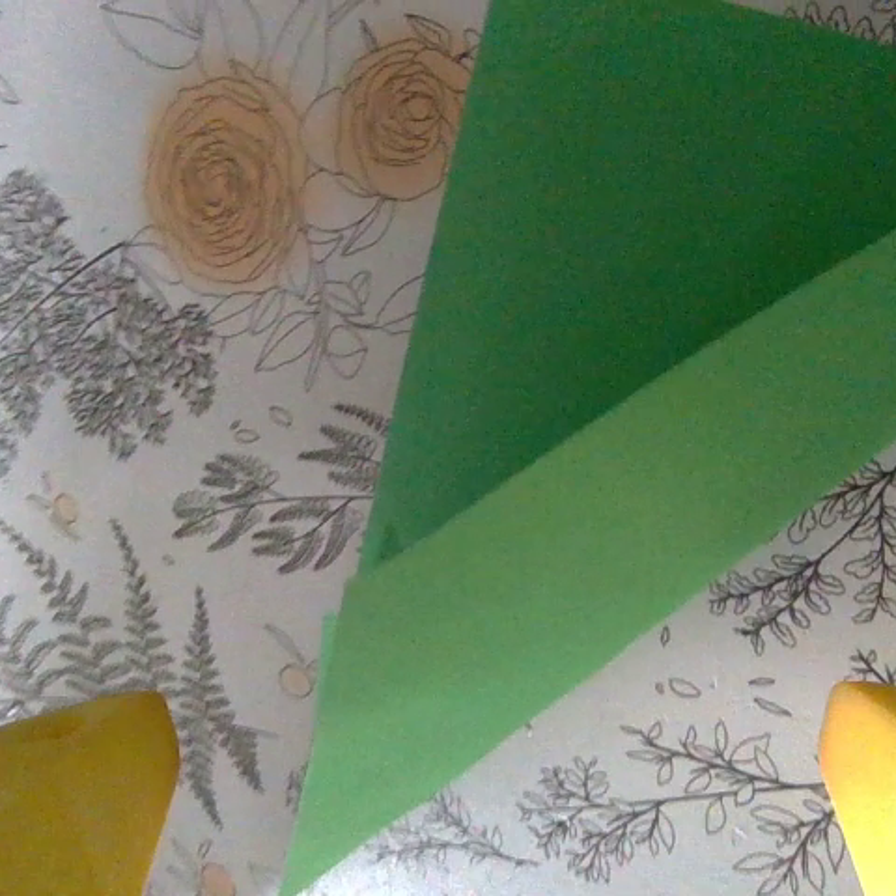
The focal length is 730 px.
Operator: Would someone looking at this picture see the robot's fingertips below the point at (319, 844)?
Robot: no
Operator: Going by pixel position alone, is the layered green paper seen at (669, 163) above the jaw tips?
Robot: yes
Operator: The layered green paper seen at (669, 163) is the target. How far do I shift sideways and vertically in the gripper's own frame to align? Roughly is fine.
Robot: 0.03 m to the right, then 0.06 m up
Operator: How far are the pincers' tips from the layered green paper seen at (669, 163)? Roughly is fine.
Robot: 0.08 m
